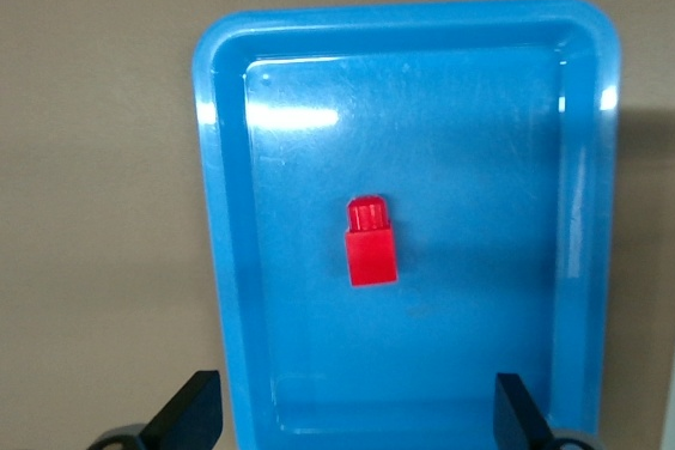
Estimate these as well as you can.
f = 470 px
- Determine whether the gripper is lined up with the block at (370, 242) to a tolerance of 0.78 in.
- no
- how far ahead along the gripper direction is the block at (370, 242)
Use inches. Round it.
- 6 in more.
